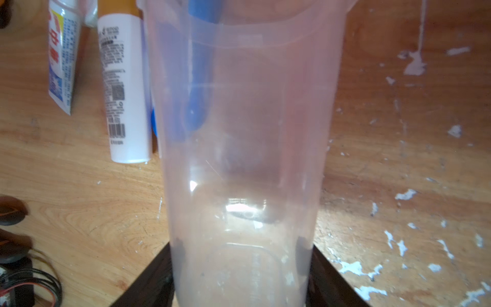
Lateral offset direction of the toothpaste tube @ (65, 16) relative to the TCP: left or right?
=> left
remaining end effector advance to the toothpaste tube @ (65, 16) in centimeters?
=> approx. 12.3 centimeters
